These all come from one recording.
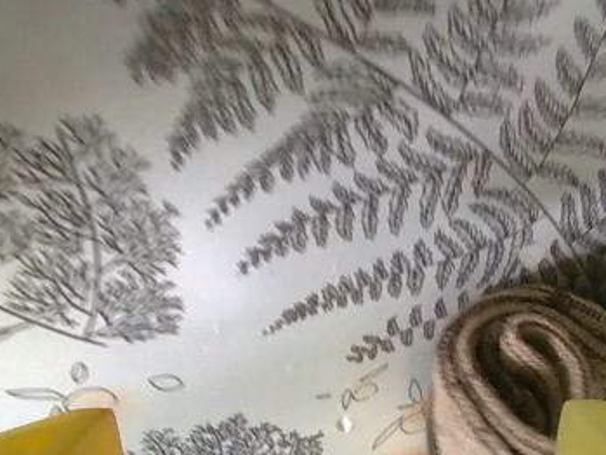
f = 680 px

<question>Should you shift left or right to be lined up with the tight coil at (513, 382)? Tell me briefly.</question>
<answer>I'm going with right.</answer>
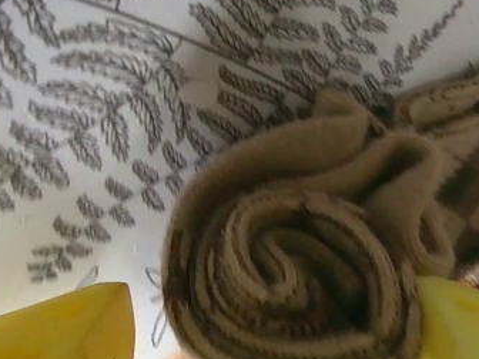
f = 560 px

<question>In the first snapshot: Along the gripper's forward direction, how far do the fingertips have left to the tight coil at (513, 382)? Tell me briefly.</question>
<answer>Estimated 32 mm.</answer>
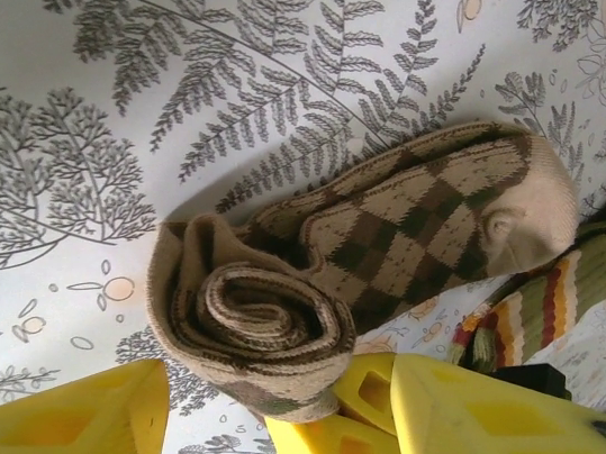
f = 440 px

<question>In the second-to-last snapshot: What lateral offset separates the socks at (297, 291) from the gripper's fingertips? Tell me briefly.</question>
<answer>4 mm right.</answer>
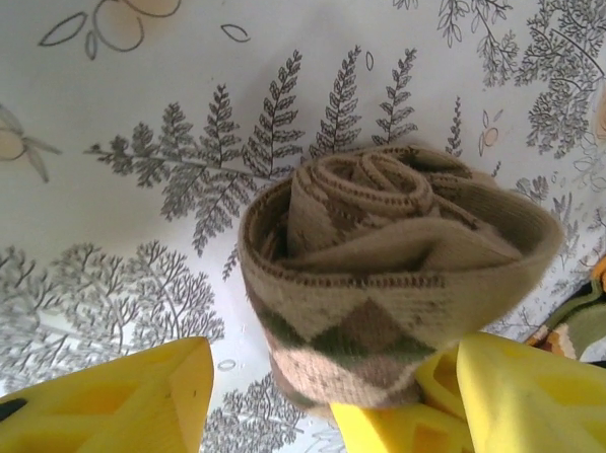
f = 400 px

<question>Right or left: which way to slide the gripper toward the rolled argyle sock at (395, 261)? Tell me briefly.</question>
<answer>For the rolled argyle sock at (395, 261), it's right.</answer>
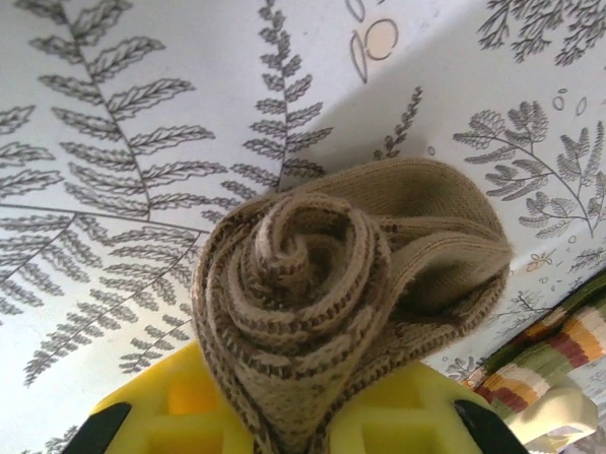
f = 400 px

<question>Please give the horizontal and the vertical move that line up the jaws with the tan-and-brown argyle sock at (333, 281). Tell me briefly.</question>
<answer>Roughly 7 mm right and 30 mm up.</answer>
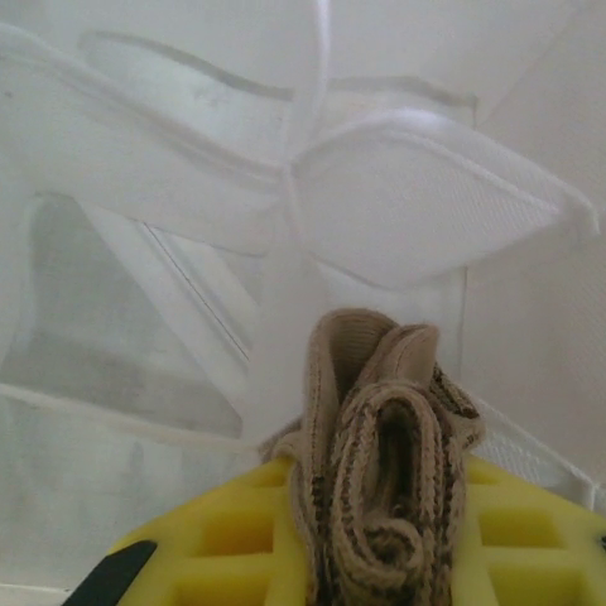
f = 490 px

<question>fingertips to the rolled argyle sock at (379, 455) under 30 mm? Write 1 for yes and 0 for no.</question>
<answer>1</answer>
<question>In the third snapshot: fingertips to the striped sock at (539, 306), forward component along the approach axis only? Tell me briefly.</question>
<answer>The striped sock at (539, 306): 140 mm.</answer>
